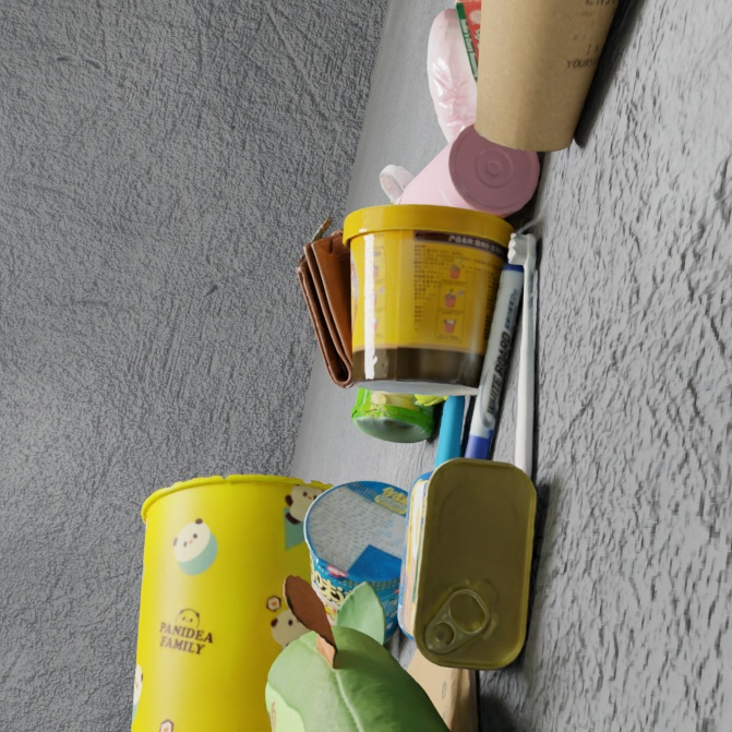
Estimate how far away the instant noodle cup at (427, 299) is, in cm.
68.4
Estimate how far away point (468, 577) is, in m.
0.504
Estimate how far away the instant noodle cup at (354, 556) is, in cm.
78.0
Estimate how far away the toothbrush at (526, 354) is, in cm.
58.8
